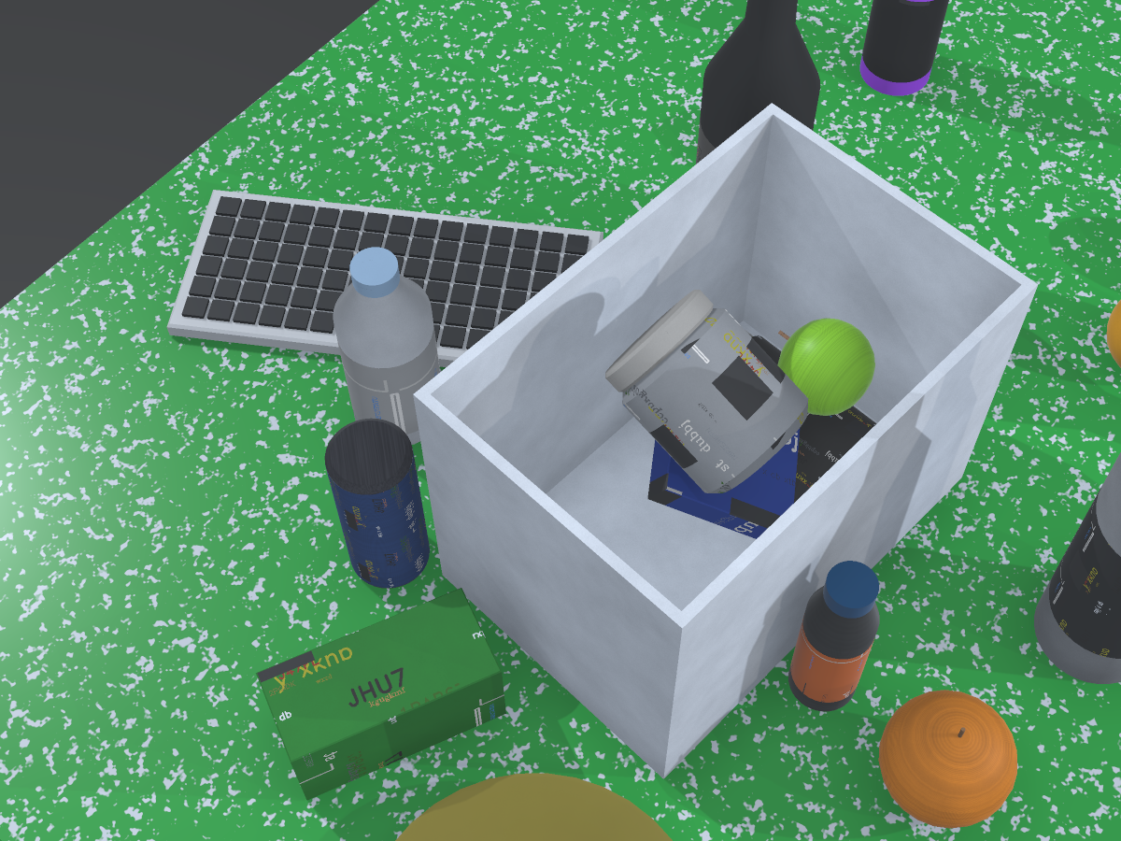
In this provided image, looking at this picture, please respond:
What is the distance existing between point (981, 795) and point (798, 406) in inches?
9.73

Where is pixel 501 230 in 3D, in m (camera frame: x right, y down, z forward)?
(-0.044, -0.142, 1.206)

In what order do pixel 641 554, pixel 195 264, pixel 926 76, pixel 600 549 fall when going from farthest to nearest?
pixel 926 76 > pixel 195 264 > pixel 641 554 > pixel 600 549

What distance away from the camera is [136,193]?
227.7cm

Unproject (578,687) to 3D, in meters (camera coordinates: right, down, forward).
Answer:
(0.011, 0.166, 1.006)

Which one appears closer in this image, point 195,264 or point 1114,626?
point 1114,626

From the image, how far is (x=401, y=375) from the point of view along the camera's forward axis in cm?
105.4

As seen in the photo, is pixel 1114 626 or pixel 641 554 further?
pixel 641 554

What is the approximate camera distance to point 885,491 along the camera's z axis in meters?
0.960

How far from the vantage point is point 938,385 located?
894 mm

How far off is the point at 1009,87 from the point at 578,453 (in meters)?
0.495

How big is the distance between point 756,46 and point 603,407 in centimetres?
25.5

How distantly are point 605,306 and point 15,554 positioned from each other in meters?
0.436

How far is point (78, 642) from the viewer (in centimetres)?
105.0

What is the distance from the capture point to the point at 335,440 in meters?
0.972

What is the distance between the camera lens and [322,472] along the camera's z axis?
1.116 meters

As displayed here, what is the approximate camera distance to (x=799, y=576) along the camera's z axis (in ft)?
3.049
